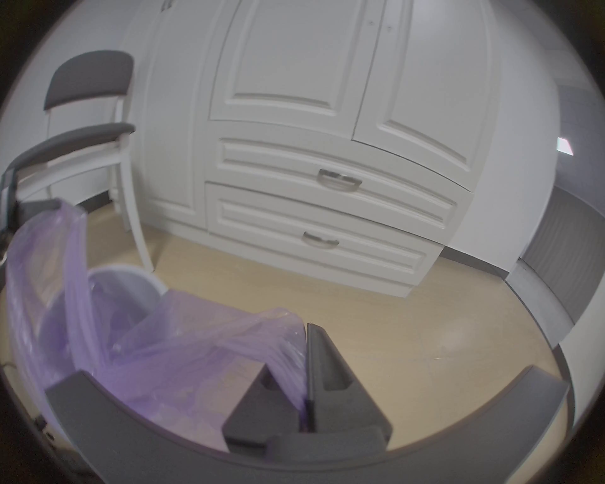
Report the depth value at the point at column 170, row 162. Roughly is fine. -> Roughly 43 cm from the viewpoint.
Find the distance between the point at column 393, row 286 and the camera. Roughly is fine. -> The depth is 54 cm.
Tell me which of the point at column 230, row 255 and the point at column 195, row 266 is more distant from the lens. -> The point at column 230, row 255.
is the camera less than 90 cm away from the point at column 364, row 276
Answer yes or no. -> yes
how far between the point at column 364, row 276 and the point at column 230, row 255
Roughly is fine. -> About 49 cm, straight-line.
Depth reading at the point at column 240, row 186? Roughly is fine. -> The point at column 240, row 186 sits about 44 cm away.
